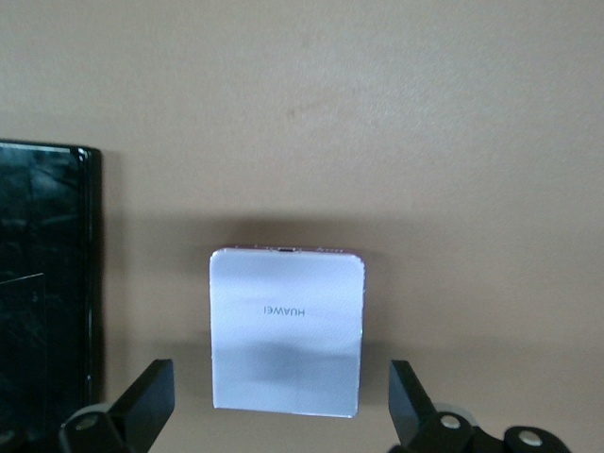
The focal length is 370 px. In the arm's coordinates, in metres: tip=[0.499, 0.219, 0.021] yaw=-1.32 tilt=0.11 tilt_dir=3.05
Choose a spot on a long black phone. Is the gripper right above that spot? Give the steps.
Long black phone: at (42, 283)
Spot straight below the gripper: (284, 352)
Gap right in the picture ≈ -0.119 m
Gap up in the picture ≈ 0.035 m
Picture right, in the arm's axes = (cos(yaw), sin(yaw)) = (cos(-1.32), sin(-1.32)) = (0.248, -0.969)
Picture up, in the arm's axes = (-sin(yaw), cos(yaw)) = (0.969, 0.248)
Move = gap right * picture right + gap up * picture up = -0.119 * (0.248, -0.969) + 0.035 * (0.969, 0.248) = (0.004, 0.124) m
New position = tip + move = (0.499, 0.219) + (0.004, 0.124) = (0.503, 0.343) m
Length of the move = sqrt(0.004^2 + 0.124^2) = 0.124 m
Lined up (within 0.02 m)? 0.124 >= 0.02, so no
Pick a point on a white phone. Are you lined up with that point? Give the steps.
White phone: at (285, 330)
Spot straight below the gripper: (284, 352)
Gap right in the picture ≈ 0.001 m
Gap up in the picture ≈ 0.011 m
Picture right, in the arm's axes = (cos(yaw), sin(yaw)) = (cos(-1.32), sin(-1.32)) = (0.248, -0.969)
Picture up, in the arm's axes = (-sin(yaw), cos(yaw)) = (0.969, 0.248)
Move = gap right * picture right + gap up * picture up = 0.001 * (0.248, -0.969) + 0.011 * (0.969, 0.248) = (0.011, 0.002) m
New position = tip + move = (0.499, 0.219) + (0.011, 0.002) = (0.510, 0.221) m
Length of the move = sqrt(0.011^2 + 0.002^2) = 0.011 m
Lined up (within 0.02 m)? 0.011 < 0.02, so yes
